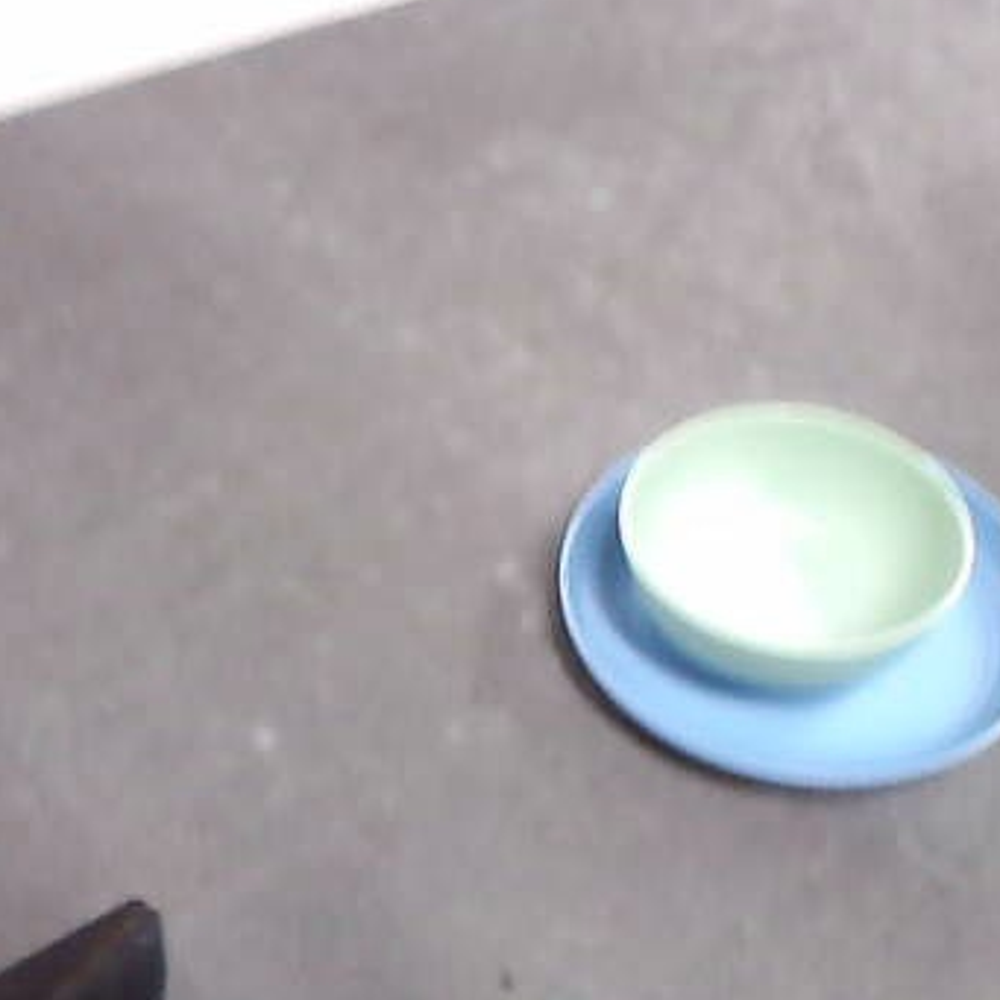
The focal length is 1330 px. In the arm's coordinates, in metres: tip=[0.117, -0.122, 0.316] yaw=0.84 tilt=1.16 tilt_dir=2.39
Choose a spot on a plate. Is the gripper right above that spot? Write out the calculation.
Plate: pixel (875, 731)
Spot straight below the gripper: below the image
Gap right in the image ≈ 0.093 m
Gap up in the image ≈ 0.266 m
Image right, in the arm's axes = (cos(yaw), sin(yaw)) = (cos(0.84), sin(0.84)) = (0.667, 0.745)
Image up, in the arm's axes = (-sin(yaw), cos(yaw)) = (-0.745, 0.667)
Move = gap right × image right + gap up × image up = 0.093 × (0.667, 0.745) + 0.266 × (-0.745, 0.667) = (-0.136, 0.247) m
Target = tip + move = (0.117, -0.122) + (-0.136, 0.247) = (-0.019, 0.125) m
Distance to move = √((-0.136)² + 0.247²) = 0.282 m
Lined up (within 0.02 m)? 0.282 ≥ 0.02, so no
